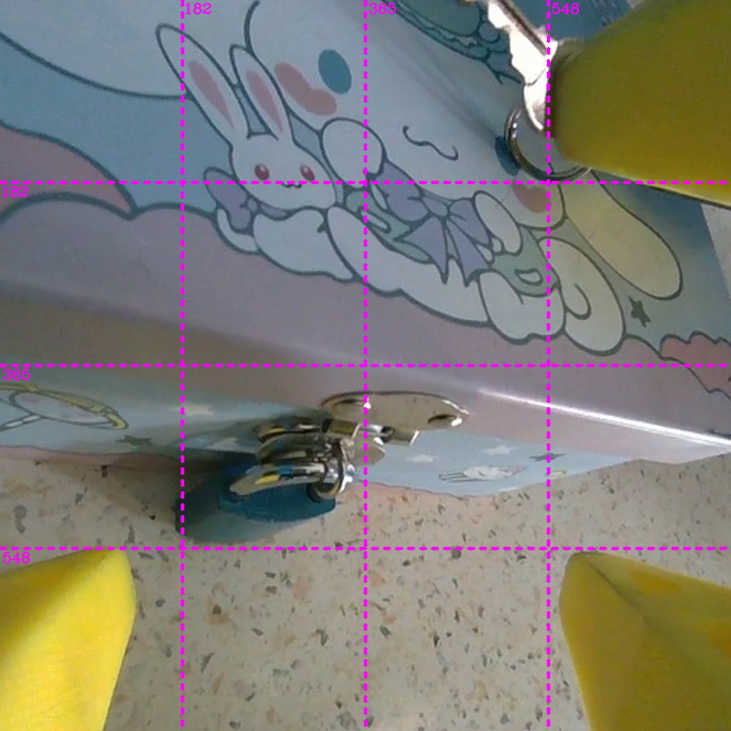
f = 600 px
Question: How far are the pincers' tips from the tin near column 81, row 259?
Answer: Around 6.4 centimetres

